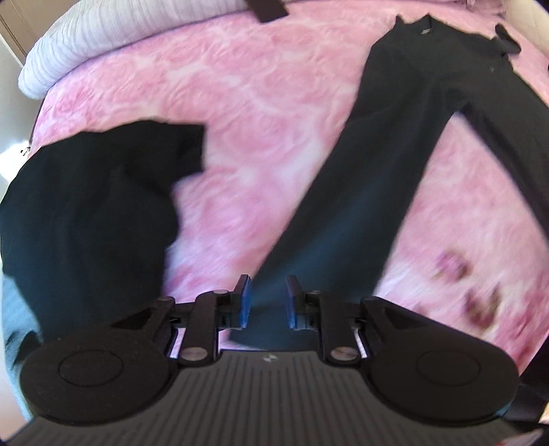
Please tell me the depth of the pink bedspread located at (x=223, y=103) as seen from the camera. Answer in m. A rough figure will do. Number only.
0.31
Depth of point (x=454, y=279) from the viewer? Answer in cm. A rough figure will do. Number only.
21
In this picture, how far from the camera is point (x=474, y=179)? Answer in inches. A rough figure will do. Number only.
10
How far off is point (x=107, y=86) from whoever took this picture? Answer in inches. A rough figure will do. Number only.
14
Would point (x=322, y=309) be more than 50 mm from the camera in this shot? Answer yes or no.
Yes
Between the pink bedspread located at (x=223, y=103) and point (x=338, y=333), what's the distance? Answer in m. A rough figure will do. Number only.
0.32
